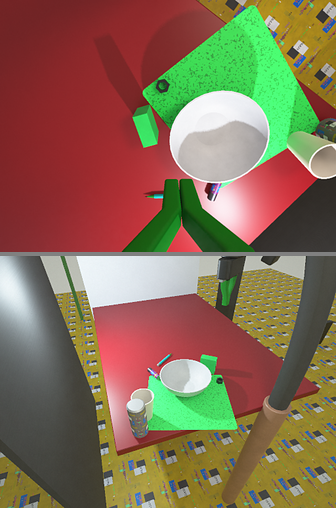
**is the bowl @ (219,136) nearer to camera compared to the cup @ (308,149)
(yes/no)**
no

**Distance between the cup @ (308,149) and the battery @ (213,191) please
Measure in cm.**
About 22.1cm.

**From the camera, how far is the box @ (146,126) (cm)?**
Roughly 39.2cm.

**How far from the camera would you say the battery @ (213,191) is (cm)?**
Its depth is about 50.3cm.

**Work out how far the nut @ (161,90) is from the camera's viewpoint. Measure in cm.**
I'd estimate 42.9cm.

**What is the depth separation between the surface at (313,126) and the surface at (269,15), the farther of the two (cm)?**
Around 75.1cm, I think.

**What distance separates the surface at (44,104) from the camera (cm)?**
About 45.2cm.

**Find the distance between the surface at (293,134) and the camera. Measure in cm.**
Roughly 47.1cm.

